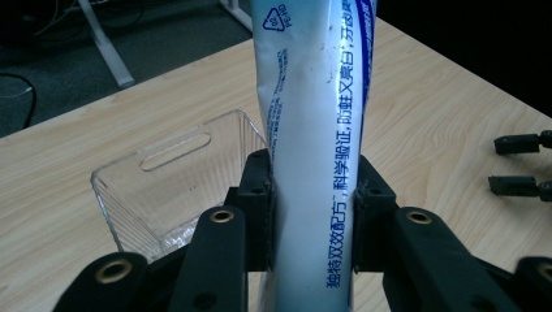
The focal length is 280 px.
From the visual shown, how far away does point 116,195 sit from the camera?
7.76 inches

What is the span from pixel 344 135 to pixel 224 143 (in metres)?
0.163

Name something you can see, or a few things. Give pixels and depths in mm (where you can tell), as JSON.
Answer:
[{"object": "clear plastic box", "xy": [169, 177]}, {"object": "toothpaste tube", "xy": [315, 161], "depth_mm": 77}]

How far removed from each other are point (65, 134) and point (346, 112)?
1.218ft

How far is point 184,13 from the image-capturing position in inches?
66.15

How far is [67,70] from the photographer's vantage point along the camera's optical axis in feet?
4.387

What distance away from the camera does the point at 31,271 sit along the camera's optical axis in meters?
0.247

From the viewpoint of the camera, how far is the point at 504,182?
29.9 centimetres

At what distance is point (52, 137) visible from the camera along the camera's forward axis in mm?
328

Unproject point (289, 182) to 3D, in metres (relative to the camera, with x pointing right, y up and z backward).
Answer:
(0.004, -0.007, -0.080)

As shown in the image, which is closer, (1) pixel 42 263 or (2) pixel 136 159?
(2) pixel 136 159

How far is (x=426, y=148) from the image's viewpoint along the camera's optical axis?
0.351 m

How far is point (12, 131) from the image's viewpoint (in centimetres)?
112.2

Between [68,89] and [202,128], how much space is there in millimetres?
1417

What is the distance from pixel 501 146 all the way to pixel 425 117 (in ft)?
0.306

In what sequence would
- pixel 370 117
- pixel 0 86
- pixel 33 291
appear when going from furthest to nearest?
pixel 0 86
pixel 370 117
pixel 33 291

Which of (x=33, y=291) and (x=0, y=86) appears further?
(x=0, y=86)

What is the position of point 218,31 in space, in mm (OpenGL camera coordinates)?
(-330, 708, -1598)
